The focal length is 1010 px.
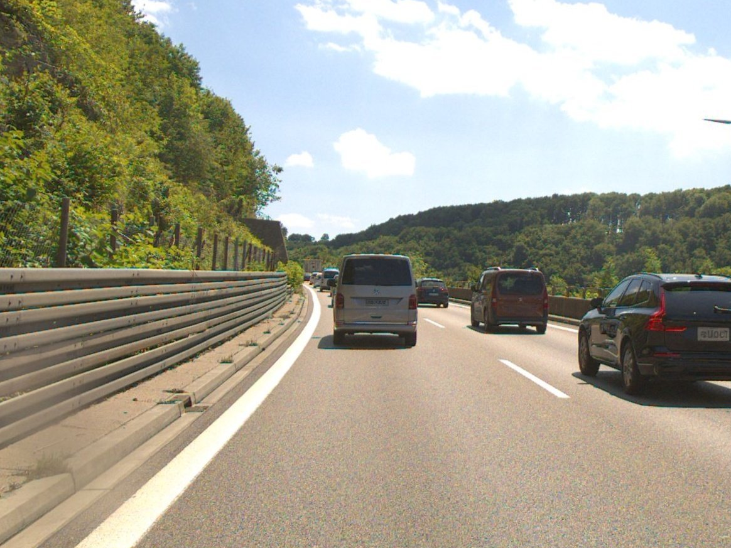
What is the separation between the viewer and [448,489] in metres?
7.24

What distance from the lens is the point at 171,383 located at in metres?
13.2

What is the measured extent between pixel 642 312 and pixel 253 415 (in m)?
5.07

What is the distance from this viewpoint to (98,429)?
9316 millimetres

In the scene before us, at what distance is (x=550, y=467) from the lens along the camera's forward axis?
8.21 m

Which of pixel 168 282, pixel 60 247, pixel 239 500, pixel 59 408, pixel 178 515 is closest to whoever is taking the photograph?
pixel 178 515

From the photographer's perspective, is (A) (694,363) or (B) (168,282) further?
(B) (168,282)

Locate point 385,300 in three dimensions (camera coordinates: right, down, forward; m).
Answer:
(0.44, 0.54, 21.59)

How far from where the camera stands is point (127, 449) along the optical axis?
872cm

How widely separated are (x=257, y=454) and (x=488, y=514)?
2863 millimetres

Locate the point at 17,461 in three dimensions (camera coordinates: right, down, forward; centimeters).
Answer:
(-259, 133, 773)

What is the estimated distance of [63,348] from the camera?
11062 millimetres

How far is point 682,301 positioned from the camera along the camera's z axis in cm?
1272

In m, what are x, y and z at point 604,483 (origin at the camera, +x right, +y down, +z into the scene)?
(1.83, 1.53, 7.66)

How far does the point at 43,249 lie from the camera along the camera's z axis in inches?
504

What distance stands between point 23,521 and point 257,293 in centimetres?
2001

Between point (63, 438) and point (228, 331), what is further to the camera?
point (228, 331)

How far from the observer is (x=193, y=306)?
1619 centimetres

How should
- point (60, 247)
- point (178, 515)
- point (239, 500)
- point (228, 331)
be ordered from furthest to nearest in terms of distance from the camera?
point (228, 331) → point (60, 247) → point (239, 500) → point (178, 515)

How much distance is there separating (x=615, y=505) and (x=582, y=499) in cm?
22

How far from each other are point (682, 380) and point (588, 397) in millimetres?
1247

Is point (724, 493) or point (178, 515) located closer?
point (178, 515)

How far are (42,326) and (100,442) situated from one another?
3.67 feet
